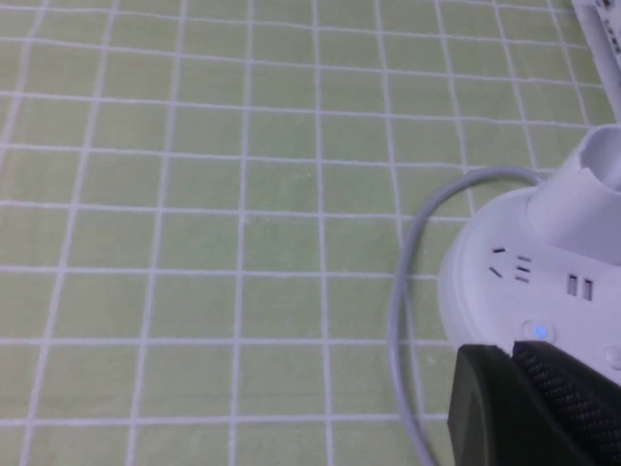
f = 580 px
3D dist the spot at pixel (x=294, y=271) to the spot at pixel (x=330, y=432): 8.9 cm
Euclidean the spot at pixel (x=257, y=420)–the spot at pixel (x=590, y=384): 21.1 cm
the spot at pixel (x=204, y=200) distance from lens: 34.3 cm
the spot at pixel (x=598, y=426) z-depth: 9.1 cm
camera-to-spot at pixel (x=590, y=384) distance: 10.1 cm
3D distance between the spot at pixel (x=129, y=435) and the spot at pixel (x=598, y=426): 23.4 cm
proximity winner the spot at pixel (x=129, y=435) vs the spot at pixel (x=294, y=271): the spot at pixel (x=129, y=435)
